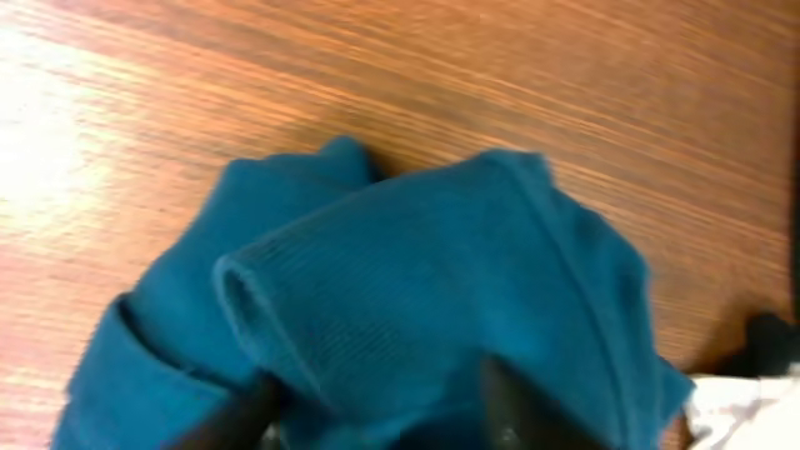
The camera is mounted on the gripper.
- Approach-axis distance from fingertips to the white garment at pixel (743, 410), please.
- 74 mm.
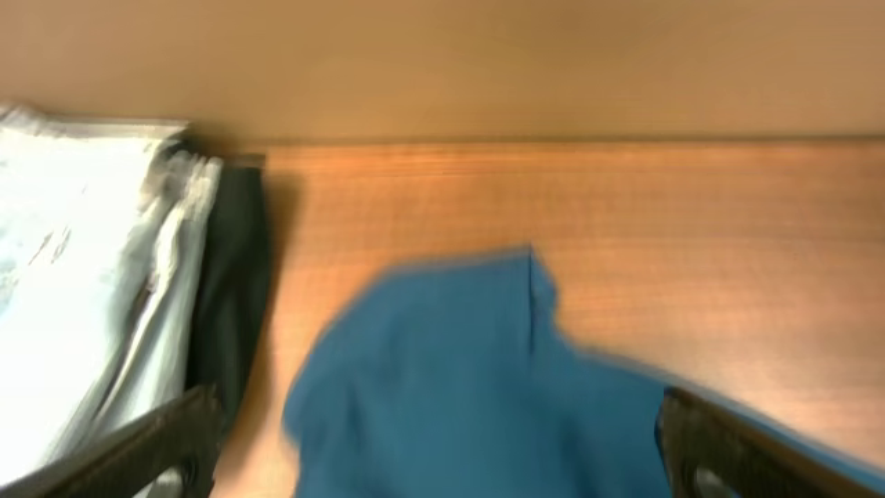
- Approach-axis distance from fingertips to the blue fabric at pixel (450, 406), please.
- 179 mm.
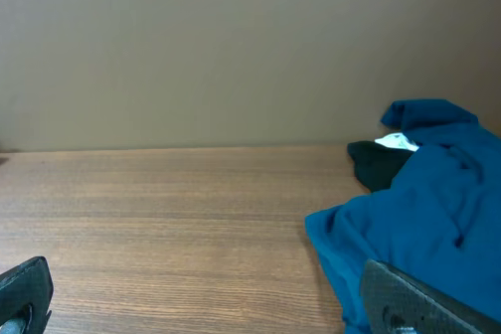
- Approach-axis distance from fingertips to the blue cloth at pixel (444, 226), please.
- 211 mm.
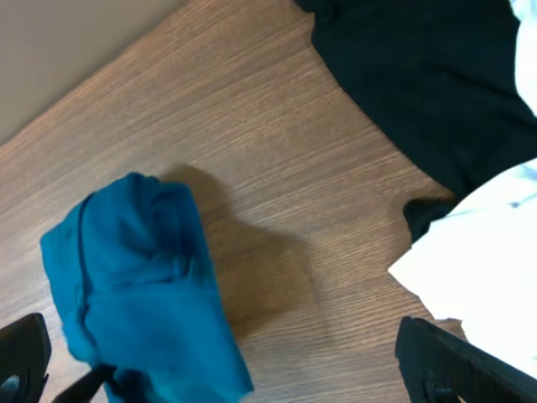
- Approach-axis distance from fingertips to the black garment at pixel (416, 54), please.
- 231 mm.
